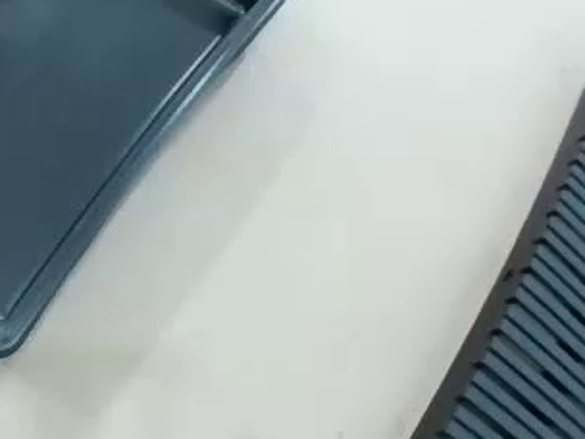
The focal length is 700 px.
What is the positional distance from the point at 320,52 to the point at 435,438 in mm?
166

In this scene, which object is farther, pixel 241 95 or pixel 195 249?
pixel 241 95

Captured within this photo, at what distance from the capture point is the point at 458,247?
0.969ft

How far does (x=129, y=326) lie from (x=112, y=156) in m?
0.063

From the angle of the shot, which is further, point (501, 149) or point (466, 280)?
point (501, 149)

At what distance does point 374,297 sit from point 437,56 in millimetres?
122

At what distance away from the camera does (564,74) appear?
349 mm

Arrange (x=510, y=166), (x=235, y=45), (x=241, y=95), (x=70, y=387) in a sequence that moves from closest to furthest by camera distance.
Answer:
(x=70, y=387)
(x=235, y=45)
(x=241, y=95)
(x=510, y=166)

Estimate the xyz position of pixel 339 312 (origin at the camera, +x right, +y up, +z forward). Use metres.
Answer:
(0.019, -0.036, 0.269)

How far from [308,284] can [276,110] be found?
0.236 ft

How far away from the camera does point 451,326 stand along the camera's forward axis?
0.284 meters

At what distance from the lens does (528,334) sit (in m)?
0.272

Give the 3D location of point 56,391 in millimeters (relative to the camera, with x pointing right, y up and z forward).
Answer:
(-81, -59, 227)

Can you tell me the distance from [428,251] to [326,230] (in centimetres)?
4.6

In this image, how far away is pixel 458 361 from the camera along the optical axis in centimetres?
27.8

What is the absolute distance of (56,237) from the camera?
0.781 ft

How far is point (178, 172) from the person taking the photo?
0.864 ft

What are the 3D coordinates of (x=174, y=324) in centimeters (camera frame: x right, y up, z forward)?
(-4.2, -3.8, 24.7)

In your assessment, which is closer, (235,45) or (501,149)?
(235,45)

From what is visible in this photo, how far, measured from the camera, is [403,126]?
0.992 ft

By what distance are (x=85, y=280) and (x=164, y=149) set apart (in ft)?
0.195

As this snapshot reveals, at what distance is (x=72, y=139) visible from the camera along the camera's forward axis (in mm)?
251

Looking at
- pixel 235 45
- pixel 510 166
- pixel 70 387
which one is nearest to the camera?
pixel 70 387
